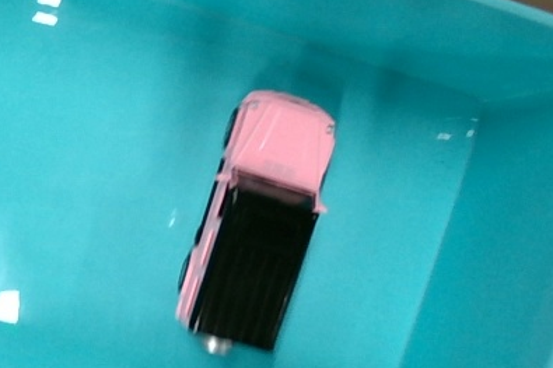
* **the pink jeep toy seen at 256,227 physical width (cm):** 5
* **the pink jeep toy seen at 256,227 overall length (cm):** 12
